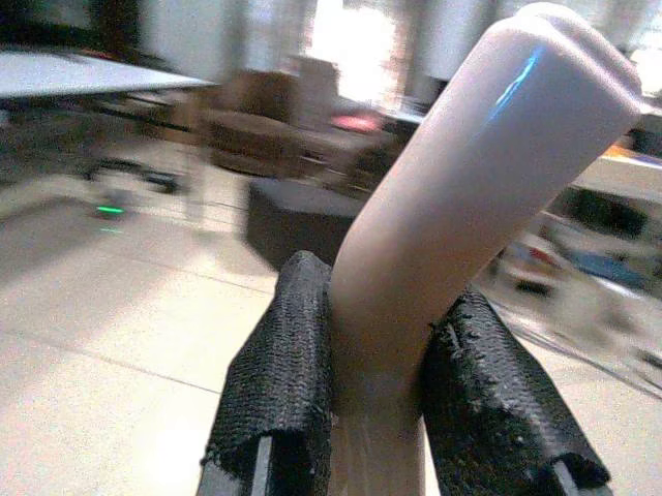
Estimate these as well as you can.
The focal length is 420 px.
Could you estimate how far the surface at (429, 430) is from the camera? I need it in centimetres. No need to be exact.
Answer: 7 cm
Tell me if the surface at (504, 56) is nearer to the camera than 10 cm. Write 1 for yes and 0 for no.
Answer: 1
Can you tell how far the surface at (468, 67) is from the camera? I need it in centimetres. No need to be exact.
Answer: 7 cm
